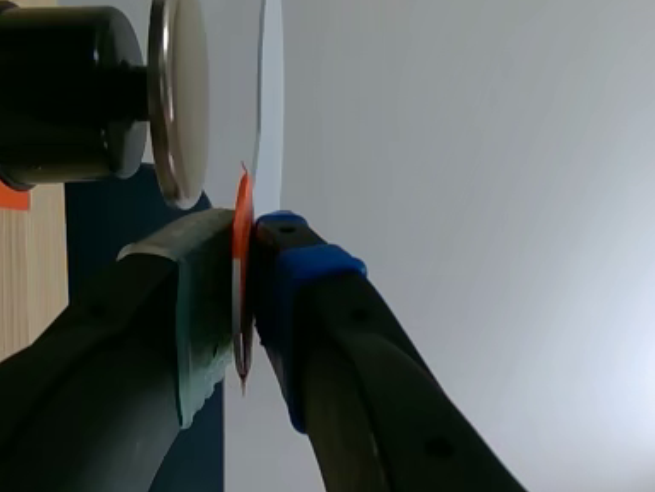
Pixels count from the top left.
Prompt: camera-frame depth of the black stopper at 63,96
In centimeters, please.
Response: approx. 12.7 cm

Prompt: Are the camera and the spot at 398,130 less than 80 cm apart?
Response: no

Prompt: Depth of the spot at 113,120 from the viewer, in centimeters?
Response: approx. 13.3 cm

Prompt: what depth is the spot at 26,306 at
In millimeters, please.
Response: approx. 465 mm

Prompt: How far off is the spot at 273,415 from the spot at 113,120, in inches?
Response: approx. 59.6 in

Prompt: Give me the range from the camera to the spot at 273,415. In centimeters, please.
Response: approx. 158.5 cm

